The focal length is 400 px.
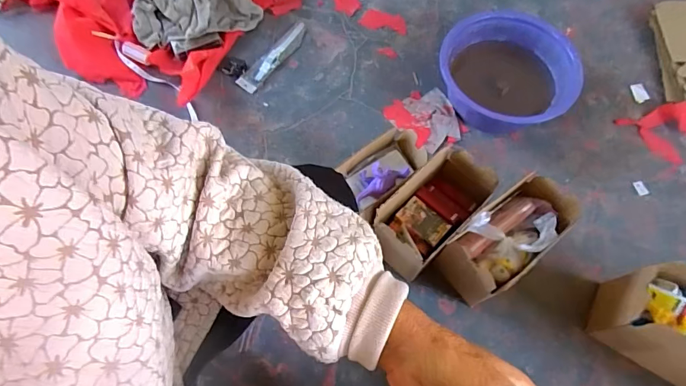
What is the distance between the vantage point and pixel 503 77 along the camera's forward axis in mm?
945

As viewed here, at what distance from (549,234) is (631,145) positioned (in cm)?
44.7

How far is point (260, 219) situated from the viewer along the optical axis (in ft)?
0.976

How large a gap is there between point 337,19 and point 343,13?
23mm

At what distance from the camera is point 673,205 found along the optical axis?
0.841 m

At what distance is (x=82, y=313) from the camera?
204 mm

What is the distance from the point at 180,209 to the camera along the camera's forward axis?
0.906 feet

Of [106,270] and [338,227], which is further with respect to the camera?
[338,227]

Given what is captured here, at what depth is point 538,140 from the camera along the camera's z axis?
2.970 ft

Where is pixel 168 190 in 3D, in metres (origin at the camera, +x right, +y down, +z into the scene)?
(-0.112, -0.001, 0.260)

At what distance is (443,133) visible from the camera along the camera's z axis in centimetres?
90.3

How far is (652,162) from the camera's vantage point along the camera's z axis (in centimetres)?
88.5

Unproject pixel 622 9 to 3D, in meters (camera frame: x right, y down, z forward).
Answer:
(0.748, -0.492, 1.079)

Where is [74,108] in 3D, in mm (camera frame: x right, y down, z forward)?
(-148, -47, 222)

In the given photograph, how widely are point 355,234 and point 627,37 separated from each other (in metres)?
1.122

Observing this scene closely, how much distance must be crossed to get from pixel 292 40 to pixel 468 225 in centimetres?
64.8

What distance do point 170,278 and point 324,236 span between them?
0.143 meters

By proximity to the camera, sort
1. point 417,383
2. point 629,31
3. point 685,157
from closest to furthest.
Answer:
point 417,383 < point 685,157 < point 629,31

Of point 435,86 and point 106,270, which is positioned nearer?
point 106,270

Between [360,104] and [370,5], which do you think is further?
[370,5]

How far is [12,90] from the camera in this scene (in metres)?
0.180

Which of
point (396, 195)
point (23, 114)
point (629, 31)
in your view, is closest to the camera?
point (23, 114)

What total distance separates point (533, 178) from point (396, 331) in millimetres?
530
